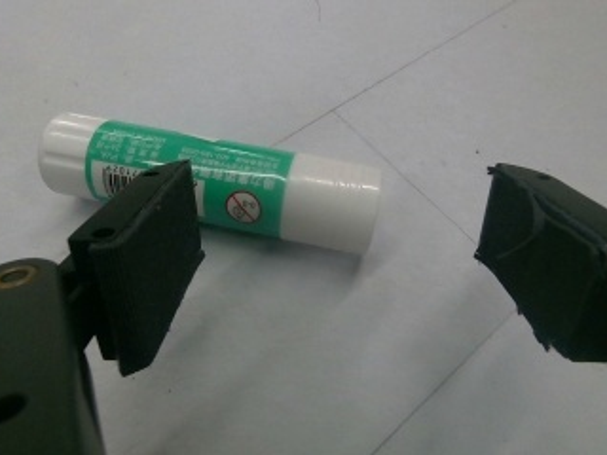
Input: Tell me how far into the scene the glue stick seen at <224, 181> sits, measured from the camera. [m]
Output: Roughly 0.114 m from the viewpoint.
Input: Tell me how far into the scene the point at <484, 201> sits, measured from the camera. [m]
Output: Roughly 0.138 m from the viewpoint.
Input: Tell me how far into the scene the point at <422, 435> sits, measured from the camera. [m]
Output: Roughly 0.105 m from the viewpoint.
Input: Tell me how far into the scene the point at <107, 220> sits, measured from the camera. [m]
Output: Roughly 0.075 m from the viewpoint.
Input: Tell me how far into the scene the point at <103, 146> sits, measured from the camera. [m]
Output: Roughly 0.117 m from the viewpoint.
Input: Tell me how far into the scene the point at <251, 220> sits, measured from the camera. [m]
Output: Roughly 0.117 m from the viewpoint.
